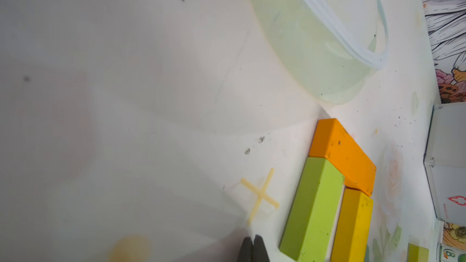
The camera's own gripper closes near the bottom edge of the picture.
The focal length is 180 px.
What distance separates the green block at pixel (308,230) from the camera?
Approx. 110 millimetres.
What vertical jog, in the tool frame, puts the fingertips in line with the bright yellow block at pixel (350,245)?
Down by 44 millimetres.
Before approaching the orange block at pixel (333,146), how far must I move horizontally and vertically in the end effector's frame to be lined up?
Right by 54 millimetres, up by 31 millimetres.
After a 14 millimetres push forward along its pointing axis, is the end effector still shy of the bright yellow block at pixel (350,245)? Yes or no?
Yes.
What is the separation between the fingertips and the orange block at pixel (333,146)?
Approx. 79 millimetres.
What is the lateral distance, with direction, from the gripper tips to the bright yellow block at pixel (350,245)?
Right by 76 millimetres.
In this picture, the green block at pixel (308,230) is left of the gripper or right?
Right.
